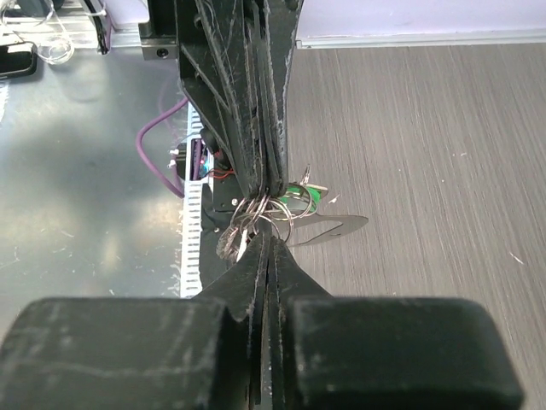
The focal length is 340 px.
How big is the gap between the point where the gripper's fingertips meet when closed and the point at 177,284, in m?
0.38

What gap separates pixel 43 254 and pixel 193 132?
30.2 centimetres

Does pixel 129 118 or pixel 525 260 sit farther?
pixel 129 118

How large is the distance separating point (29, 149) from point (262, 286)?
2.119ft

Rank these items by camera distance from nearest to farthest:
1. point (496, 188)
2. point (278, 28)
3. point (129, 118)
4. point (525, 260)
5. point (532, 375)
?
point (278, 28) → point (532, 375) → point (525, 260) → point (496, 188) → point (129, 118)

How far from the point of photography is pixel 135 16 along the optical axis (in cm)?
64.4

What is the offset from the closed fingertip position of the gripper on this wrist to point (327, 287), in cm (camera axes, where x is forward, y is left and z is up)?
(34.3, -8.1, -10.4)

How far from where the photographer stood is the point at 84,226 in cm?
52.1

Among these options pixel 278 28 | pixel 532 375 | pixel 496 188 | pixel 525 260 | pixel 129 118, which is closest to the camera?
pixel 278 28

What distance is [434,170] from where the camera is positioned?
557 millimetres

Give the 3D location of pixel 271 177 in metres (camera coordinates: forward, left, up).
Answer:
(0.147, 0.001, 0.012)

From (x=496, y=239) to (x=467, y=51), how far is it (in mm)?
377

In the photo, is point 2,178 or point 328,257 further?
point 2,178

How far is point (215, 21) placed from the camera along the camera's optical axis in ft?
0.40

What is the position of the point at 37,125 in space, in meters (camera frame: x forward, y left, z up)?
(0.585, 0.418, 0.139)

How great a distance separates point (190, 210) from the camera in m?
0.53

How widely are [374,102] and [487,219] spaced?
272 mm

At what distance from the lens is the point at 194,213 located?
20.82 inches

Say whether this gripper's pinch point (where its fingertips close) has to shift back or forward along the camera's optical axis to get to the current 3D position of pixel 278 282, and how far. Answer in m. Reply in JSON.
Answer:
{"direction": "back", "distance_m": 0.057}

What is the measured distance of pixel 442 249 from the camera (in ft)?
1.68

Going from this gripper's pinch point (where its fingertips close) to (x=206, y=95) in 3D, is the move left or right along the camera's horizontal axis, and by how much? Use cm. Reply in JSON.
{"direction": "left", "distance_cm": 3.3}

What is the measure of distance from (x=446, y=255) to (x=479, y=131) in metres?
0.24

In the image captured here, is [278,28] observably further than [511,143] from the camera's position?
No

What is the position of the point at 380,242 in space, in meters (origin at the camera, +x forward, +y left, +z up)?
(0.516, -0.165, -0.058)

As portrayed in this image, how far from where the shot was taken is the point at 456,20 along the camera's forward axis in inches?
26.68

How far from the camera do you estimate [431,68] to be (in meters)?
0.63

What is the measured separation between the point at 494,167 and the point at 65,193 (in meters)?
0.71
